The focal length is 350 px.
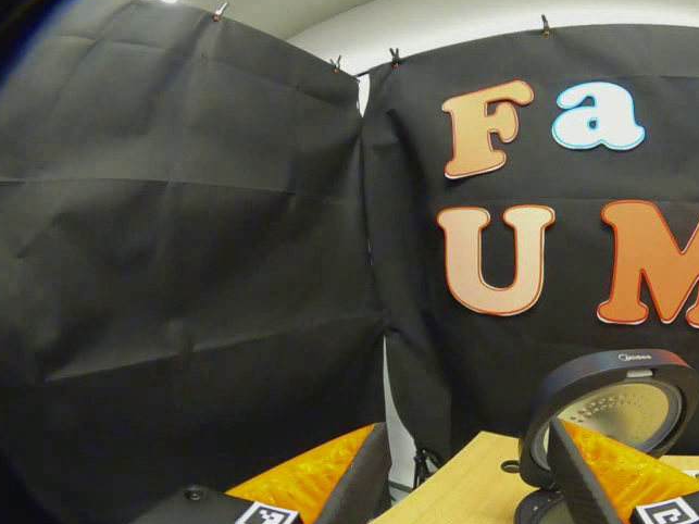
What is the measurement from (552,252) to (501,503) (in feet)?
2.167

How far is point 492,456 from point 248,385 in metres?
0.630

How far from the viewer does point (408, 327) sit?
3.649 ft

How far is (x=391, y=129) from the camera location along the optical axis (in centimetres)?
112.7

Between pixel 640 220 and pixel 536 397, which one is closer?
pixel 536 397

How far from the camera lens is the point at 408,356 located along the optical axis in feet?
3.657

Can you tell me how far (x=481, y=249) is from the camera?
0.864 meters

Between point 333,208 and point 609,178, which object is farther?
point 333,208

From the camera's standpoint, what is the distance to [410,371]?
3.636 ft

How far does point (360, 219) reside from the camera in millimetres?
1145

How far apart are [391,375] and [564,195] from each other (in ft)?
2.797

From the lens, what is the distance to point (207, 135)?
2.483 ft

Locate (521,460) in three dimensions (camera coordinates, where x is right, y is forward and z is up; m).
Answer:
(0.191, 0.323, -0.282)

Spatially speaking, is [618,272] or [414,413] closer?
[618,272]

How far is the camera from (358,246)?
3.697 feet

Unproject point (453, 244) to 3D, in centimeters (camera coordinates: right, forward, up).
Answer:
(28.7, 92.9, 5.8)

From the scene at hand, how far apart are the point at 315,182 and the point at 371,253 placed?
1.093ft

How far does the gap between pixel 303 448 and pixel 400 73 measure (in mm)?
1410

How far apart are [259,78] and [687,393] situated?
1205mm

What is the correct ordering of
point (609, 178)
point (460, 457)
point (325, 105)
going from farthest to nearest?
1. point (325, 105)
2. point (460, 457)
3. point (609, 178)

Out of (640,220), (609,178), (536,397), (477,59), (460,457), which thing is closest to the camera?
(536,397)

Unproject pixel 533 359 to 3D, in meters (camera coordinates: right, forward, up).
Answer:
(0.461, 0.768, -0.290)

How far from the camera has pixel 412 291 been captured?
110.5 cm
